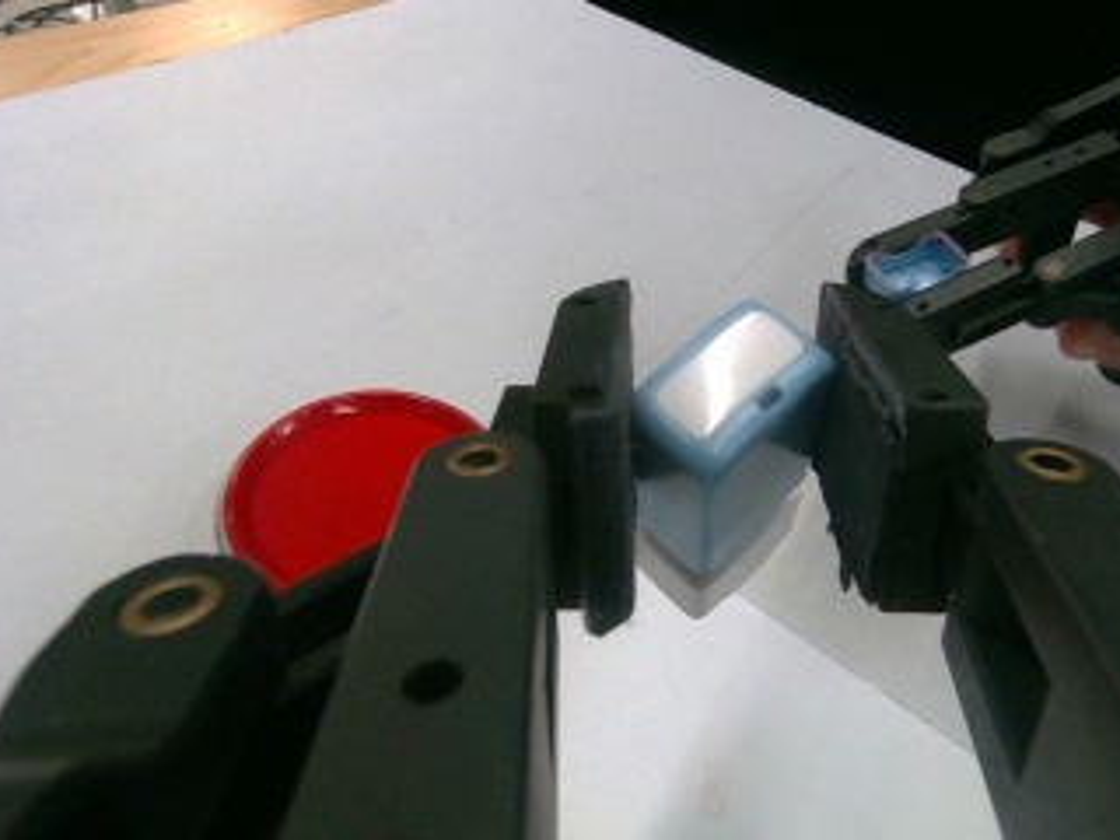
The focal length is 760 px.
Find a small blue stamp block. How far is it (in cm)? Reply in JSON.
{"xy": [729, 404], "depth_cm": 9.4}
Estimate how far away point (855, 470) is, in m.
0.094
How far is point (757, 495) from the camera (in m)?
0.104
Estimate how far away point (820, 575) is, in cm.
24.2
